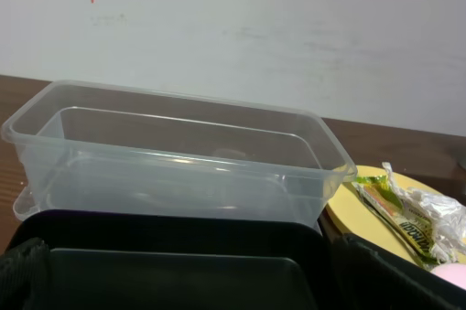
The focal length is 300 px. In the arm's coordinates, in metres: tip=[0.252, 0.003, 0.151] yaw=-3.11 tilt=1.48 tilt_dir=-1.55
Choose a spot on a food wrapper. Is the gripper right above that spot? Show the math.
Food wrapper: pixel (428, 218)
Spot straight below the gripper: below the image
Offset right in the image ≈ 0.286 m
Offset up in the image ≈ 0.173 m
Image right, in the arm's axes = (cos(yaw), sin(yaw)) = (cos(-3.11), sin(-3.11)) = (-1.000, -0.032)
Image up, in the arm's axes = (-sin(yaw), cos(yaw)) = (0.032, -1.000)
Move = offset right × image right + offset up × image up = 0.286 × (-1.000, -0.032) + 0.173 × (0.032, -1.000) = (-0.280, -0.182) m
New position = tip + move = (0.252, 0.003) + (-0.280, -0.182) = (-0.028, -0.179) m
Distance to move = √((-0.280)² + (-0.182)²) = 0.334 m
Lined up (within 0.02 m)? 0.334 ≥ 0.02, so no
